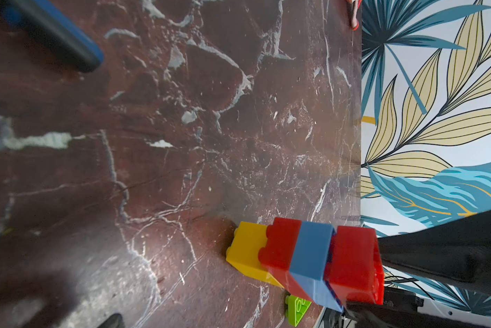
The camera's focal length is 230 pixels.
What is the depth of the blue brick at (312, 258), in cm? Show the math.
Real size ≈ 4.7 cm
Opposite edges: (308, 221), (317, 303)
Apparent size = sqrt((317 - 308)^2 + (303 - 221)^2) = 82 px
Distance = focal length * real size / apparent size = 230 * 4.7 / 82 = 13.2 cm
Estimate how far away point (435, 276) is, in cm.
14.2
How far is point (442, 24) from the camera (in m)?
0.534
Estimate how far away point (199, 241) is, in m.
0.162
